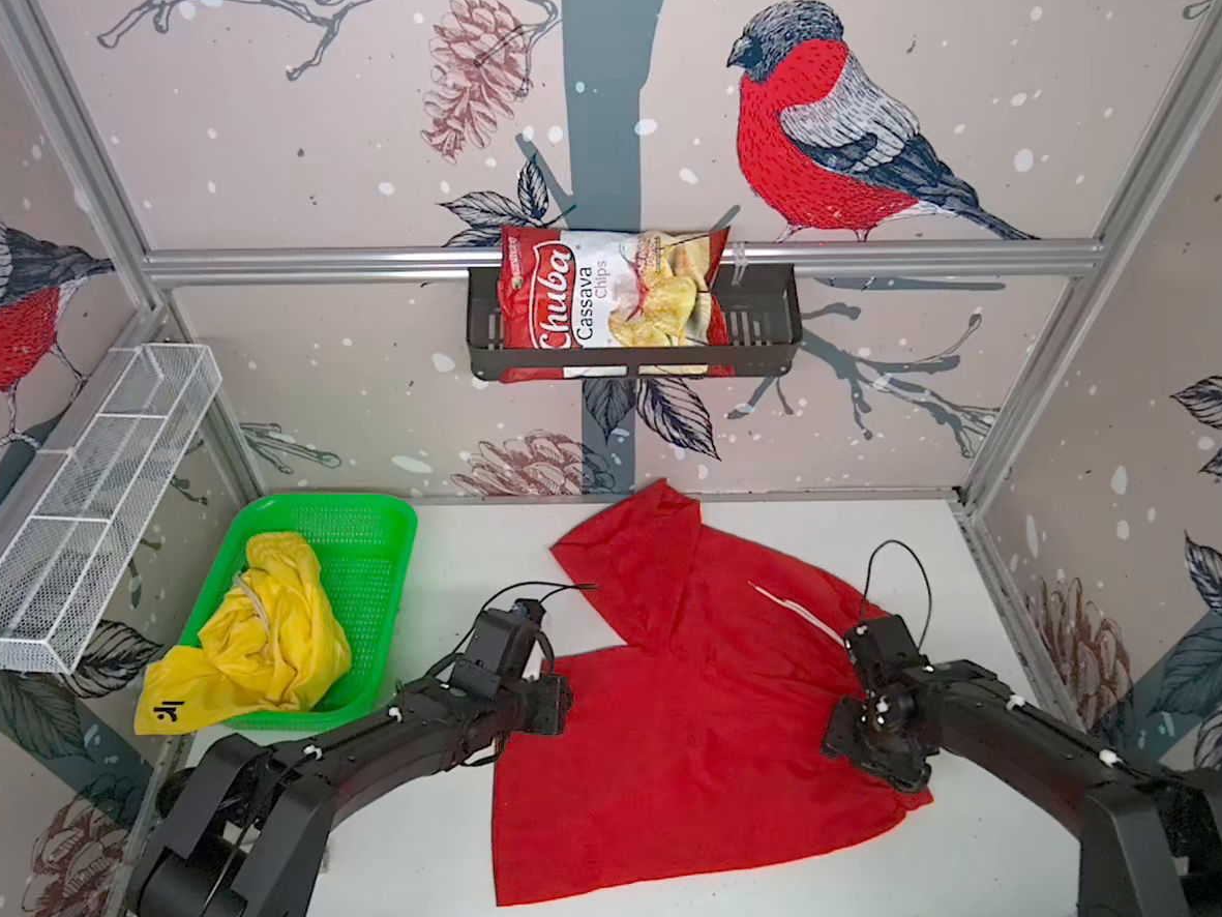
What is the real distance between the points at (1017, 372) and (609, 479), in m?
0.625
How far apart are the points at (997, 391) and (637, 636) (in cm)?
66.1
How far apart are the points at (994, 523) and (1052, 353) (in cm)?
32.2
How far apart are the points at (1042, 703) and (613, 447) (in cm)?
71.1
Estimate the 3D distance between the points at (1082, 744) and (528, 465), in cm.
87.6
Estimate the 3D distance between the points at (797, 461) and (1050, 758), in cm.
77.0
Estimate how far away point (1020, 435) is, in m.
1.150
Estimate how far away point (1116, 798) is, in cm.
46.2
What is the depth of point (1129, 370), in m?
1.021
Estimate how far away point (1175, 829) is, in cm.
48.4
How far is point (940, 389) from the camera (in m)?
1.124
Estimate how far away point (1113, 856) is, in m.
0.450
